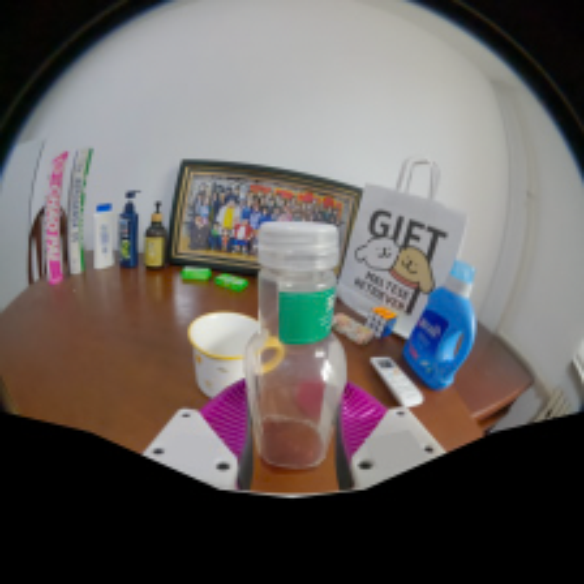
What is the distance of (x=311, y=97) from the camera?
0.580 m

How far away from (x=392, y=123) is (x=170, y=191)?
2.830ft

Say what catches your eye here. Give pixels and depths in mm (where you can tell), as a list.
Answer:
- cream cup (228, 345): 319 mm
- clear bottle (295, 353)

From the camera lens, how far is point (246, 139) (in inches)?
24.40

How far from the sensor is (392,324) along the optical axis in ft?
1.678

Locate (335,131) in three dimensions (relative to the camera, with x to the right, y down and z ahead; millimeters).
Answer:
(145, -554, 640)

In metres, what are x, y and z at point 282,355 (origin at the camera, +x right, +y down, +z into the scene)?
(-0.005, 0.029, 0.099)

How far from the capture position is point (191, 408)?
0.793 ft

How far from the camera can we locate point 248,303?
53.9 centimetres

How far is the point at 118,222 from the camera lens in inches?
19.97

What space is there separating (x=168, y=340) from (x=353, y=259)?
49.6 centimetres

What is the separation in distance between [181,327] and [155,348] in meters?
0.079

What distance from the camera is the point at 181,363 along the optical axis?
1.013ft

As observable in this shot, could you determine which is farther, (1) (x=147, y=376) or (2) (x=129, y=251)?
(2) (x=129, y=251)

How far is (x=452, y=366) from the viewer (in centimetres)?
32.3

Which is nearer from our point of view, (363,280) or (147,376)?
(147,376)

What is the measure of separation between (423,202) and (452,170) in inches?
23.85

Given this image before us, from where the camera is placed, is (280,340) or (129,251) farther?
(129,251)
